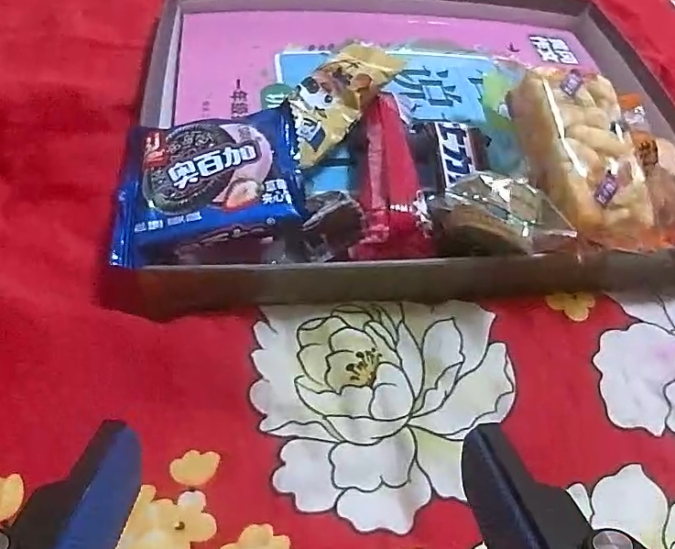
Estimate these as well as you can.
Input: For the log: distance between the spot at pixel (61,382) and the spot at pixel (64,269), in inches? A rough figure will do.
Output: 2 in
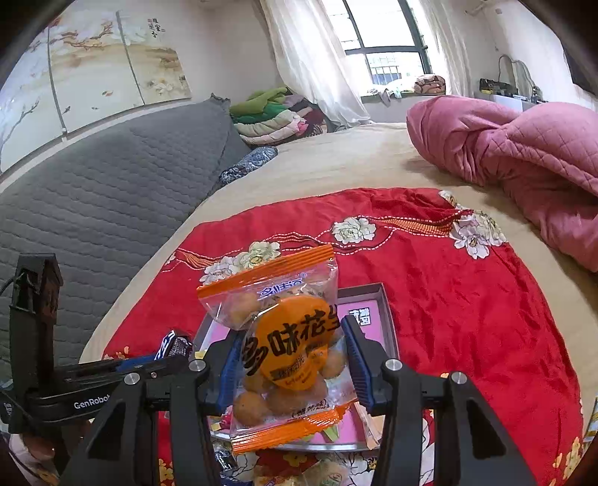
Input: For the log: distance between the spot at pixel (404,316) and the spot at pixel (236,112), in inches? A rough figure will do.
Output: 74 in
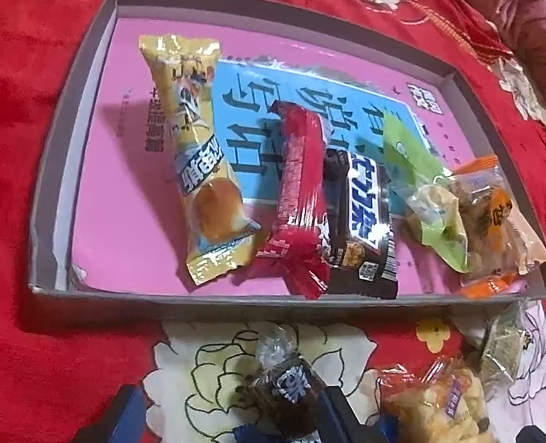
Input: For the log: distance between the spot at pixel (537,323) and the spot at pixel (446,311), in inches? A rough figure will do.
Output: 5 in
